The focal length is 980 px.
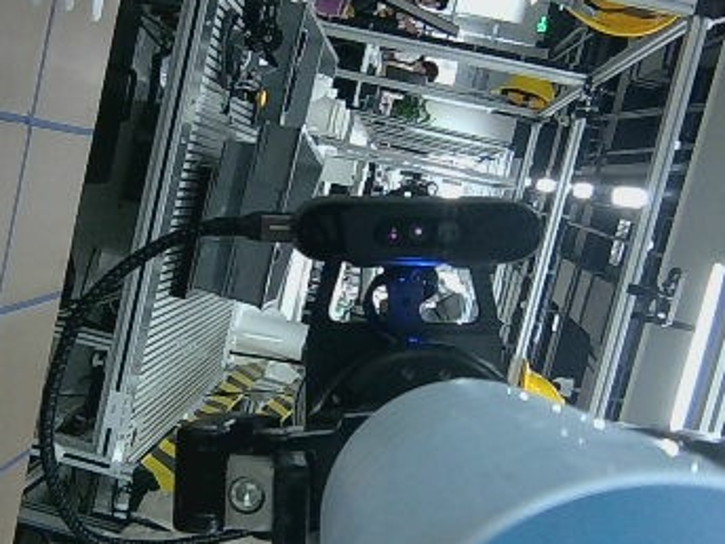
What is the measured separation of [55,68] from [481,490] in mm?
1157

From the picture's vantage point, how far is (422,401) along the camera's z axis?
17.5 centimetres

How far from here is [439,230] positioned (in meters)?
0.34

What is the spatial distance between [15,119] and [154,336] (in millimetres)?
1073

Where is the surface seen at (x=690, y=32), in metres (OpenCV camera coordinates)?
(0.601, -0.442, 1.888)

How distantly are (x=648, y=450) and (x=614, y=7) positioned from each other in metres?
1.93

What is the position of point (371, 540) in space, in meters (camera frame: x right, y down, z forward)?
(0.001, 0.037, 0.136)

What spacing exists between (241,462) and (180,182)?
1827 millimetres

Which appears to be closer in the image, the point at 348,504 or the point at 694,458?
the point at 694,458

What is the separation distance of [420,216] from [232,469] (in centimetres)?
13.4

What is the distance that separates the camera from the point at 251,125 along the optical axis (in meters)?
2.42

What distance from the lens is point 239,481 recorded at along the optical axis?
247mm

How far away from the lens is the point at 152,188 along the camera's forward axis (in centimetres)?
196.7

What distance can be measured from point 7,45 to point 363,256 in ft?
2.69

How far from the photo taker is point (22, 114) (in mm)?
1106

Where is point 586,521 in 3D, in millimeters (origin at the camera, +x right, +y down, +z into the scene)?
(38, 43, 173)

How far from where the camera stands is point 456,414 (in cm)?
16.0

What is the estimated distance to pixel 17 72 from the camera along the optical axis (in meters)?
1.07

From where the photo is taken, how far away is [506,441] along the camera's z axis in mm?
140
